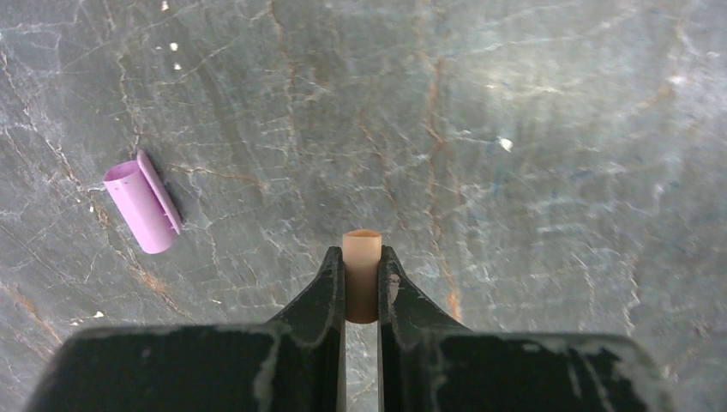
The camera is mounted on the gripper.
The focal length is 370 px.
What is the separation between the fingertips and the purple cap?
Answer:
100 mm
